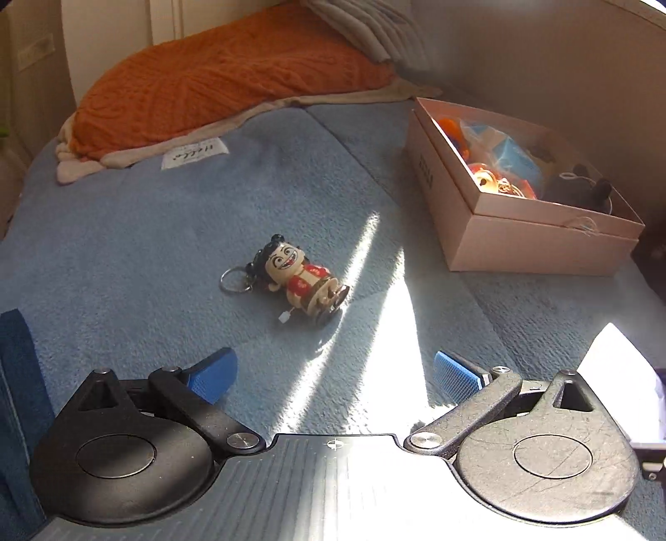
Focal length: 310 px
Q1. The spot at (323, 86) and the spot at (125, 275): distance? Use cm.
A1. I'd say 41.6 cm.

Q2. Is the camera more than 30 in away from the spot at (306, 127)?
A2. no

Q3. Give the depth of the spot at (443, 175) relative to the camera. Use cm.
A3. That's 22.1 cm.

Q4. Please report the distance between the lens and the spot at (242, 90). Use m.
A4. Maybe 0.402 m.

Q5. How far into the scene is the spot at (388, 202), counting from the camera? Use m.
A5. About 0.269 m.

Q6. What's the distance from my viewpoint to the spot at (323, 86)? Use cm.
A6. Roughly 44.1 cm.

